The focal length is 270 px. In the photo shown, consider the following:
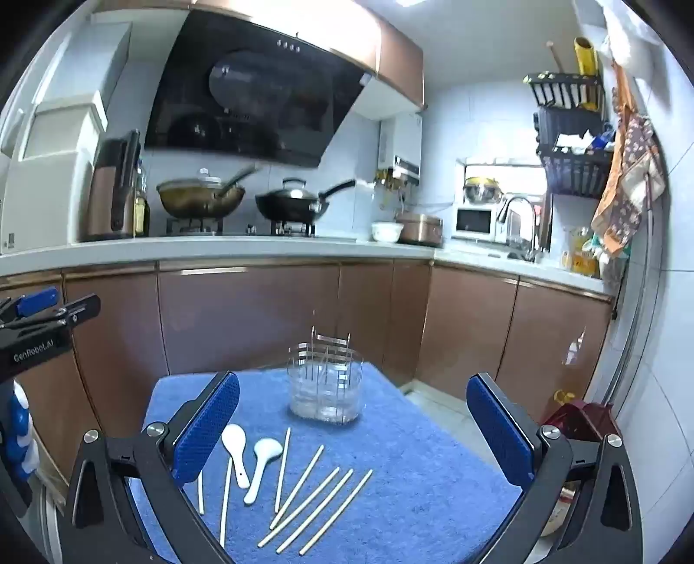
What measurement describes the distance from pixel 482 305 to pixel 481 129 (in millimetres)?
1318

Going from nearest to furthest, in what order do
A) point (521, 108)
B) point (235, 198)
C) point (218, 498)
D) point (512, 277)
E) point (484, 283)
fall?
point (218, 498) < point (235, 198) < point (512, 277) < point (484, 283) < point (521, 108)

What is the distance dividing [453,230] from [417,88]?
98.3 cm

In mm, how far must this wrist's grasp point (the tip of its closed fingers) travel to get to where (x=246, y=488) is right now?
344

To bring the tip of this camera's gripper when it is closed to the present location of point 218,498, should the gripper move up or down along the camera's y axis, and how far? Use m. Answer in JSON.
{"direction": "down", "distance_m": 0.255}

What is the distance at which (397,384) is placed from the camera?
131.7 centimetres

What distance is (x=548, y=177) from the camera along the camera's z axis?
0.992 metres

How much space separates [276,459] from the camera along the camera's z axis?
374mm

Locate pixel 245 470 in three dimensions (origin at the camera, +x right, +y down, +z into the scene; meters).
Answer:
(-0.171, 0.277, 0.332)

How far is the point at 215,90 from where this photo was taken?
0.624 m

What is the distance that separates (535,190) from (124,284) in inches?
78.97

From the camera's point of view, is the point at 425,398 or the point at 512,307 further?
the point at 425,398

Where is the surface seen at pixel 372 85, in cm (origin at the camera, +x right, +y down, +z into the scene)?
(9.7, -107.0, 105.4)

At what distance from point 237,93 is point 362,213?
1.107 m

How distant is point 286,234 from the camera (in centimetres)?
105.2

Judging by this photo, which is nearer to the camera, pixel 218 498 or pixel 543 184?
pixel 218 498

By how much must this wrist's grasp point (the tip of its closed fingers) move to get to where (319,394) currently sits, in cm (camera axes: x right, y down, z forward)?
(-6.6, 15.1, 35.0)

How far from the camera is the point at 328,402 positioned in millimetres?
482

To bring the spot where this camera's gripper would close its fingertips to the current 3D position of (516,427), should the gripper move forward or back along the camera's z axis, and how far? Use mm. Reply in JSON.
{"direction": "back", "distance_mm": 60}

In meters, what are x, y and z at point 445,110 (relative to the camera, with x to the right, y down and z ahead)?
(0.716, -1.441, 1.628)

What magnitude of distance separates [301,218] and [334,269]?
0.306 m

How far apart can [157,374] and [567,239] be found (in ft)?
6.307

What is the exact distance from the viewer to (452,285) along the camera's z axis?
1.224 meters

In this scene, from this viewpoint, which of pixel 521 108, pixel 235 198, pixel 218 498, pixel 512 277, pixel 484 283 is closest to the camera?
pixel 218 498

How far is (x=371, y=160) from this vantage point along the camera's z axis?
1617 mm

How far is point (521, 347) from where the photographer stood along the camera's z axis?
3.241ft

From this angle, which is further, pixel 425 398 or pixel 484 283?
pixel 425 398
